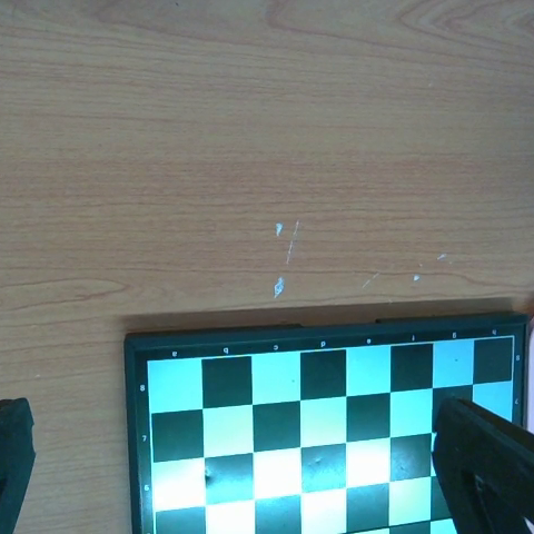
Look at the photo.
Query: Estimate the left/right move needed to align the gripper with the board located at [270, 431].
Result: Right by 0.024 m.
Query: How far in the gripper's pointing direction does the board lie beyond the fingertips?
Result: About 0.136 m.
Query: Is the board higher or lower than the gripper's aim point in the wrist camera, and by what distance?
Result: Down by 0.139 m.
